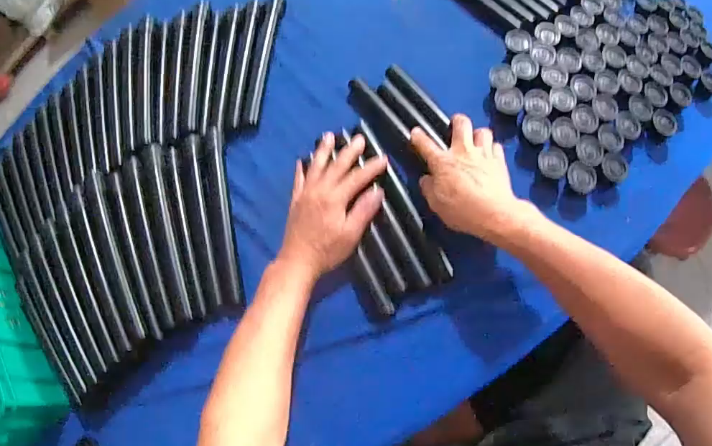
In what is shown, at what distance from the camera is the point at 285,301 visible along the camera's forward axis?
1.384 ft

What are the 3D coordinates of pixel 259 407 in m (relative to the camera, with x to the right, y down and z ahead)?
(-0.079, 0.147, 0.328)

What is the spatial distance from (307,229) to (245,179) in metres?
0.14

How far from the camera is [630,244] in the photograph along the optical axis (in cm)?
47.6

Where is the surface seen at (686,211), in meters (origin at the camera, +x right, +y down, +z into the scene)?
(0.746, -0.054, 0.790)

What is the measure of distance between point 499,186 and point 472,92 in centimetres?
18.6

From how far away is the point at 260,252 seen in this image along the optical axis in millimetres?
529

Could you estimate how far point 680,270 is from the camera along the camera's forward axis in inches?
39.10

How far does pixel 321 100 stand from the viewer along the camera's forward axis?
1.895ft

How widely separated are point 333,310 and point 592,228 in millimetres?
316

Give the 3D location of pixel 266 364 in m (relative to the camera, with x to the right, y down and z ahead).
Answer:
(-0.078, 0.121, 0.361)

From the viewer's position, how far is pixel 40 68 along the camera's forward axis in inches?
74.08

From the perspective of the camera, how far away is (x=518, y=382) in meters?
0.52

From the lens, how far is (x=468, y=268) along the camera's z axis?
0.46m

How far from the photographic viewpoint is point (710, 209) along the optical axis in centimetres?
79.1
